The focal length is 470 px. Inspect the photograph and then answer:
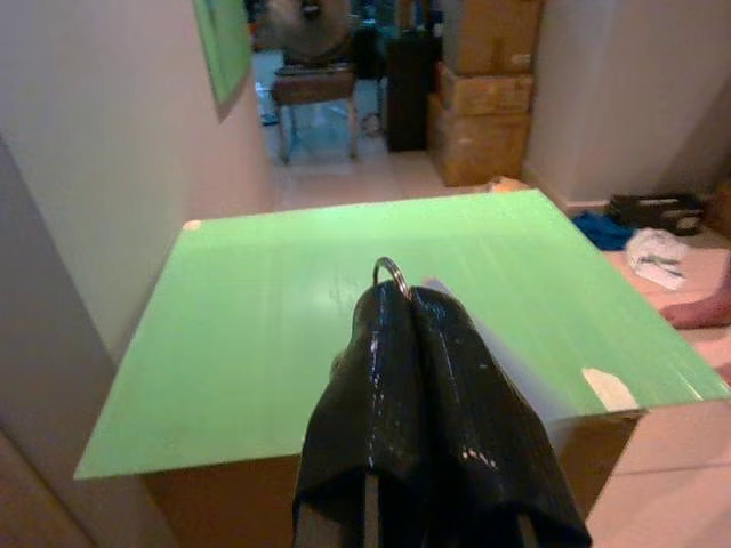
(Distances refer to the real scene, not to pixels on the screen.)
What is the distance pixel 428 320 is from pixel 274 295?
526 millimetres

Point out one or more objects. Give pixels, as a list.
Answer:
- keys (391, 272)

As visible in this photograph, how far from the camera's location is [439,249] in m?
0.658

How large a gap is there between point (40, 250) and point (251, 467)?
0.271 metres

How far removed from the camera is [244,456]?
401mm

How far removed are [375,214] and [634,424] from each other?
473mm

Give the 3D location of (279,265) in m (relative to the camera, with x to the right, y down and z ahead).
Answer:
(-0.123, -0.012, 0.647)

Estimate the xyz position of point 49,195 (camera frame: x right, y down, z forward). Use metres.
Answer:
(-0.282, -0.070, 0.410)

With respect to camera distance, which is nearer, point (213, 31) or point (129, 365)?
point (129, 365)

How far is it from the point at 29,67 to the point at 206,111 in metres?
0.512

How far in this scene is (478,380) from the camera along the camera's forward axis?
0.065m

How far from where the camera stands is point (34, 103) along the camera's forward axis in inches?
15.60

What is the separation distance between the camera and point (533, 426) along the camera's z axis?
0.063 metres

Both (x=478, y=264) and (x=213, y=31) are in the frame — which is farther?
(x=213, y=31)

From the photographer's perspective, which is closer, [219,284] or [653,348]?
[653,348]

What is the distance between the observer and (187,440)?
41.7 cm

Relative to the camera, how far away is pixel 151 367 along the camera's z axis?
0.493 m

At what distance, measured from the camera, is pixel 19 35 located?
0.384 m
